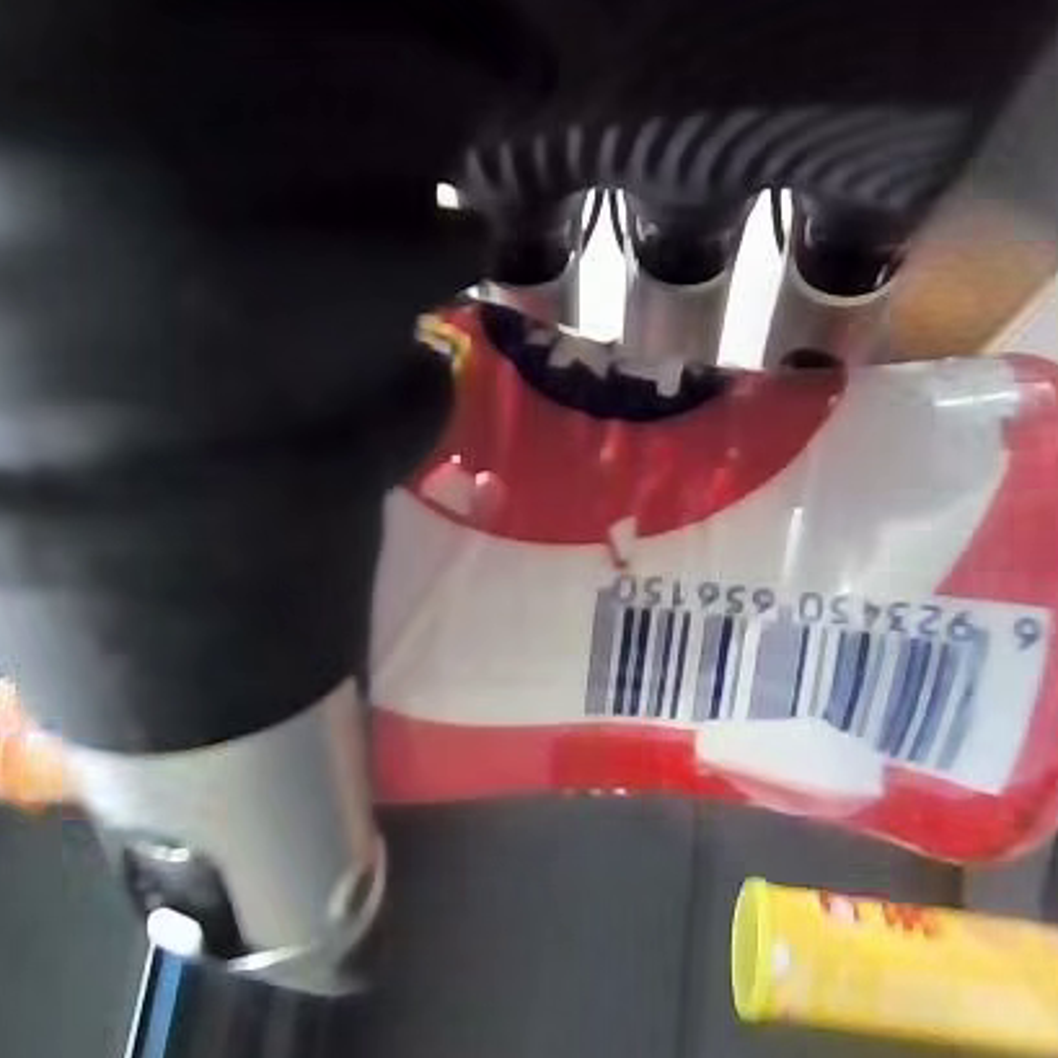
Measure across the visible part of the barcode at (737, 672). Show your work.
Real size ≈ 4.4 cm
Edges: (592, 656), (977, 700)
Size in the image = √((977 − 592)² + (700 − 656)²) = 388 px
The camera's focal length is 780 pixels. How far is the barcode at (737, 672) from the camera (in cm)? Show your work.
Depth = focal length × real size / size in the image = 780 × 4.4 / 388 = 8.8 cm
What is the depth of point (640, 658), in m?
0.09
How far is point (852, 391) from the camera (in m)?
0.10
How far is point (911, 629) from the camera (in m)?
0.09
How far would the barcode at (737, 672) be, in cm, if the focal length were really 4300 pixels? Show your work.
Depth = focal length × real size / size in the image = 4300 × 4.4 / 388 = 48.8 cm
